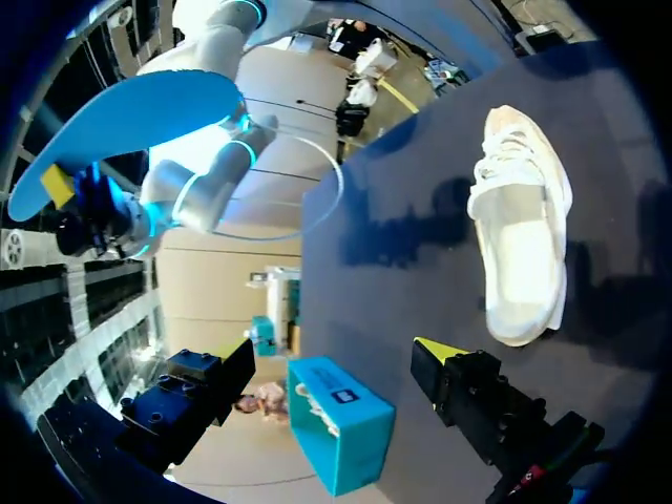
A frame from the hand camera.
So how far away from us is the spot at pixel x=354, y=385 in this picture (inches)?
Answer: 19.9in
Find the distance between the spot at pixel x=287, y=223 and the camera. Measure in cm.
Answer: 217.7cm
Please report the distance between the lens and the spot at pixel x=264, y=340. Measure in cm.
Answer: 169.9cm
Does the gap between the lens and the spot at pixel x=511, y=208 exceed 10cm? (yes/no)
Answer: yes
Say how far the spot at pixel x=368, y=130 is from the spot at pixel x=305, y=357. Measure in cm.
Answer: 203.5cm
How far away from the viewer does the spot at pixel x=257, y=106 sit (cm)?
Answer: 180.7cm
